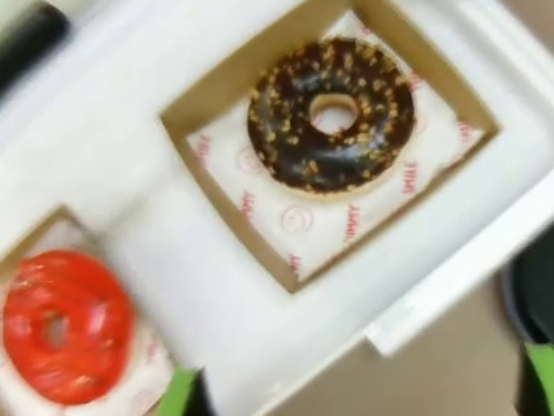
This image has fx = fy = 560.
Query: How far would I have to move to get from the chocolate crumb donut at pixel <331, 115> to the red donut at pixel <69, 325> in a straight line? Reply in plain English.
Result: I'd say 19.1cm.
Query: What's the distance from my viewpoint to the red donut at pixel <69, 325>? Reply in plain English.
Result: 30.3cm or so.
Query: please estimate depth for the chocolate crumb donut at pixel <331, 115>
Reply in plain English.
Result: About 31.2cm from the camera.
